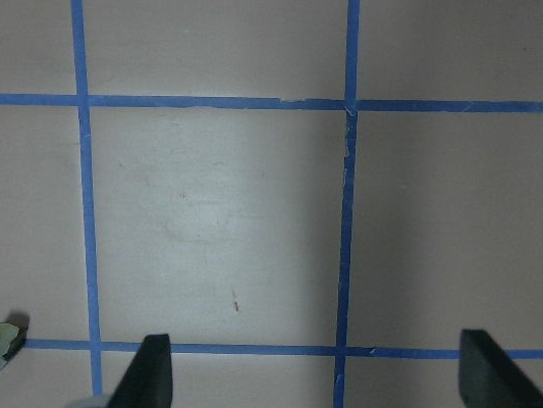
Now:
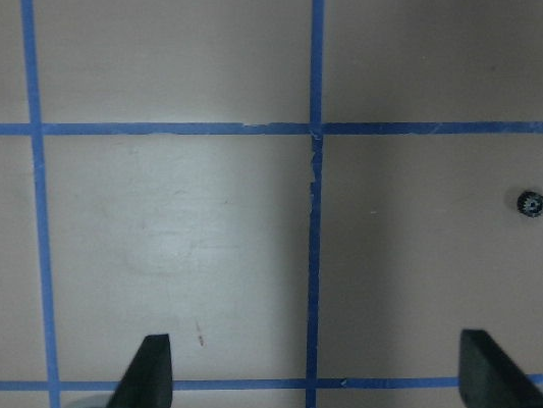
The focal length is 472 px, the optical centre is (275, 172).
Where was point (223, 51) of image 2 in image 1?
[264, 28]
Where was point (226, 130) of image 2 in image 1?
[264, 104]
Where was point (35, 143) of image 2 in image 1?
[81, 114]
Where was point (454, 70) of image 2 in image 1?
[488, 50]
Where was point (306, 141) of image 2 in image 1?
[340, 116]
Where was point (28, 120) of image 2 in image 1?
[75, 92]
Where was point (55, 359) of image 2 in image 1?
[97, 320]
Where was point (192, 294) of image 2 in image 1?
[227, 262]
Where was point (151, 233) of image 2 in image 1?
[190, 202]
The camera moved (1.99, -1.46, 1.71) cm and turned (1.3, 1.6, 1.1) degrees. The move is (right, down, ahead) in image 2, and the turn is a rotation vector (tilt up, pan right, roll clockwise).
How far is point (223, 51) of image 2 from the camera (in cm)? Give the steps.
Match in image 1: (264, 28)
Lens distortion: small
Corrected for the turn = (264, 28) rotated by (-1.3, -1.6, -1.1) degrees = (248, 40)
Parallax in x = 248 − 223 = 25 px
Pixels from centre = 248 − 275 = -27 px
Depth = (focal length × move right − pixels from centre × move ahead) ÷ parallax = (472 × 1.99 − (-27) × 1.71) ÷ 25 = (939.28 − (-46.17)) ÷ 25 = 985.45 ÷ 25 = 39.4 cm
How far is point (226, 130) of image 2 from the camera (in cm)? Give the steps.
Match in image 1: (264, 104)
Lens distortion: small
Corrected for the turn = (264, 104) rotated by (-1.3, -1.6, -1.1) degrees = (250, 115)
Parallax in x = 250 − 226 = 24 px
Pixels from centre = 250 − 275 = -25 px
Depth = (focal length × move right − pixels from centre × move ahead) ÷ parallax = (472 × 1.99 − (-25) × 1.71) ÷ 24 = (939.28 − (-42.75)) ÷ 24 = 982.03 ÷ 24 = 40.9 cm
